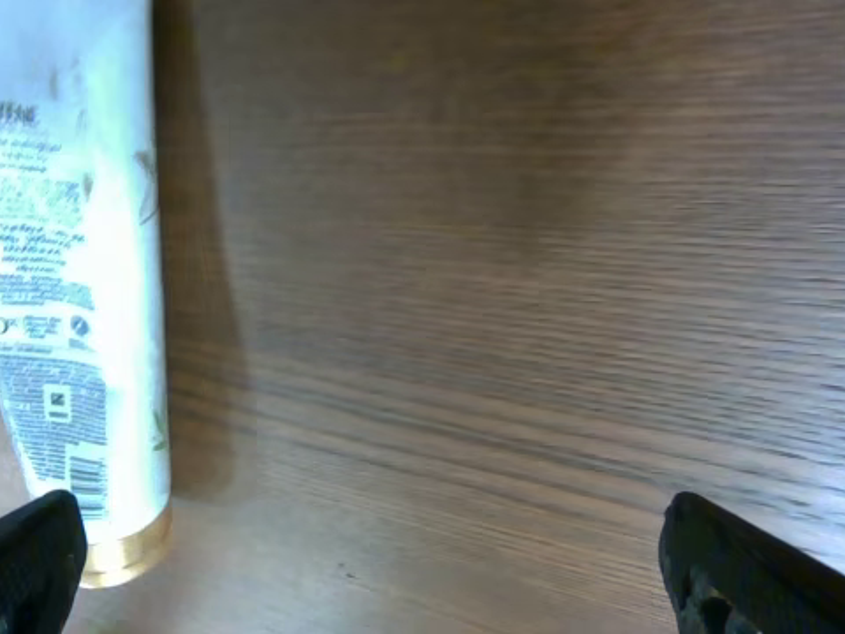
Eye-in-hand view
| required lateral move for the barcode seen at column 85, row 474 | Left |
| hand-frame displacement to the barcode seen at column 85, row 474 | Left: 9.7 cm, down: 6.1 cm, forward: 8.3 cm |
